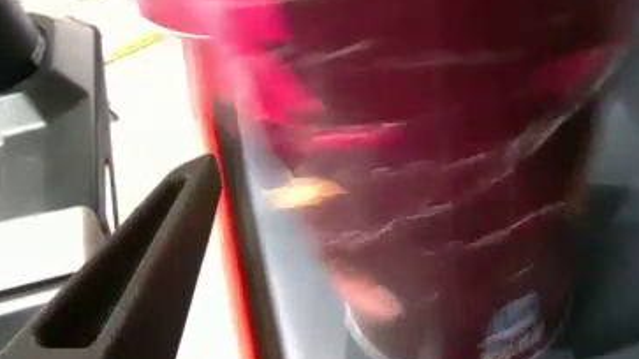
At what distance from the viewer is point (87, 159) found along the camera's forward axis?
0.44m

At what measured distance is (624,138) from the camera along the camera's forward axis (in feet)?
0.60

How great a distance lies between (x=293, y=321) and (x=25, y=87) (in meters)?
0.37

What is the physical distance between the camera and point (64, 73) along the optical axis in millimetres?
477

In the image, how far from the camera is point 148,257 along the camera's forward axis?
0.09m

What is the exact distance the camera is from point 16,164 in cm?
43.4

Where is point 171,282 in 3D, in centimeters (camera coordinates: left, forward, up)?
(2.4, 9.9, -1.7)

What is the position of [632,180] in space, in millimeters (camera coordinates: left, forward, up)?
(-101, 173, 0)

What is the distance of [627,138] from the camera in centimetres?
18.2

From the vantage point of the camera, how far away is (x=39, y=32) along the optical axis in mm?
474

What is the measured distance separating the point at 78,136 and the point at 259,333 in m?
0.32

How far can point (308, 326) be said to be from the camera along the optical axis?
0.18m

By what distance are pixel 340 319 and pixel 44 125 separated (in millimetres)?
354

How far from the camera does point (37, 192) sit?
0.42 meters

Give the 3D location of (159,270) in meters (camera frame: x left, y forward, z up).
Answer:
(0.024, 0.094, -0.014)

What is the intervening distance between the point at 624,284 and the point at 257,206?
12.5 cm
